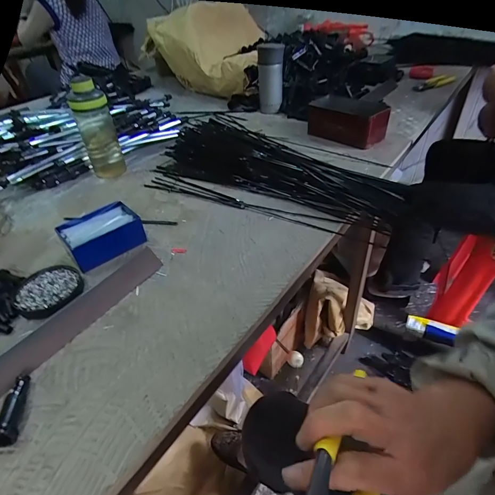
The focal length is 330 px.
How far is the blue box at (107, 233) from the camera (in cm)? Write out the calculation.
Edges: (69, 252), (139, 217)
Actual size: about 12.5 cm
Apparent size = sqrt((139 - 69)^2 + (252 - 217)^2) = 78 px
Distance from the camera = focal length * actual size / apparent size = 330 * 12.5 / 78 = 52.9 cm
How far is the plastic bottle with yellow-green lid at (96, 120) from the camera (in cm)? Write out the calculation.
Edges: (78, 75), (117, 177)
Actual size: about 22.7 cm
Apparent size = sqrt((117 - 78)^2 + (177 - 75)^2) = 109 px
Distance from the camera = focal length * actual size / apparent size = 330 * 22.7 / 109 = 68.7 cm
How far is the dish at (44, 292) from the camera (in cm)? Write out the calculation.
Edges: (18, 312), (79, 271)
Actual size: about 10.0 cm
Apparent size = sqrt((79 - 18)^2 + (312 - 271)^2) = 73 px
Distance from the camera = focal length * actual size / apparent size = 330 * 10.0 / 73 = 45.2 cm
